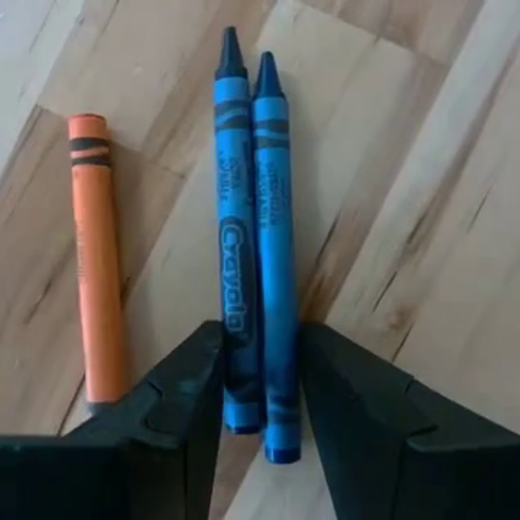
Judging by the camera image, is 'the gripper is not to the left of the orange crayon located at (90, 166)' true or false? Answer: true
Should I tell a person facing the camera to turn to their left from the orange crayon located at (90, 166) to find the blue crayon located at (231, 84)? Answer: yes
